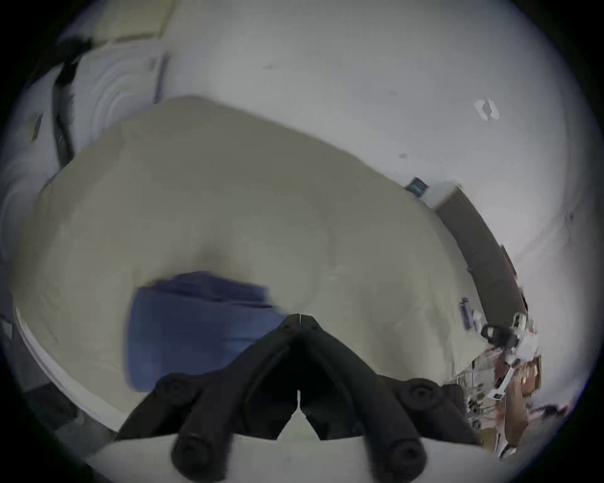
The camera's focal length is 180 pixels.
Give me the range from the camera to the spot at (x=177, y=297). Roughly 20.6 centimeters
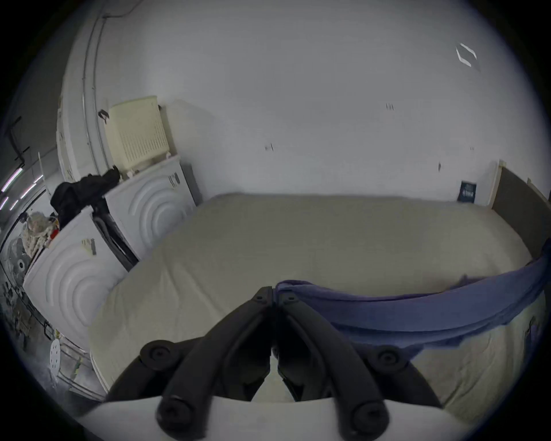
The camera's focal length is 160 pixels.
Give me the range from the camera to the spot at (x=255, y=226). Roughly 65.4 centimeters
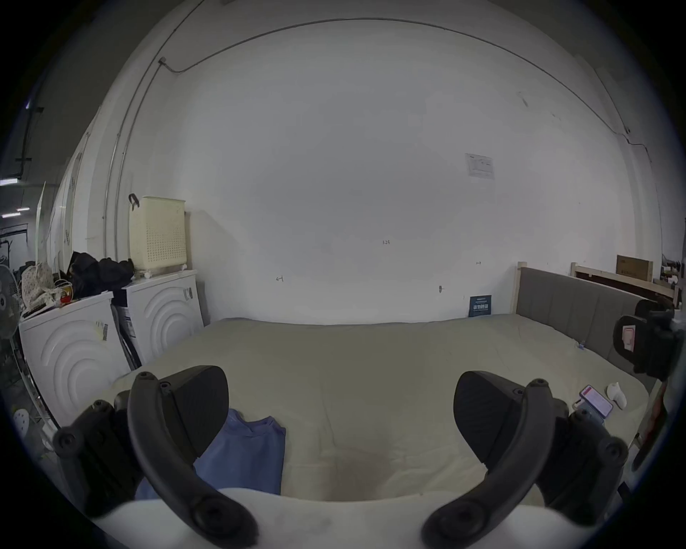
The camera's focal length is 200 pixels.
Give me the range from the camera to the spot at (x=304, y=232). Roughly 115.2 centimeters
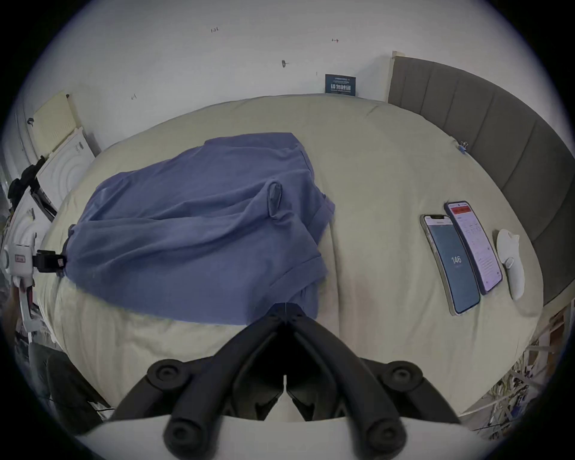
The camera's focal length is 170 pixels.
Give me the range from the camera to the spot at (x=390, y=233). Roughly 18.3 centimeters
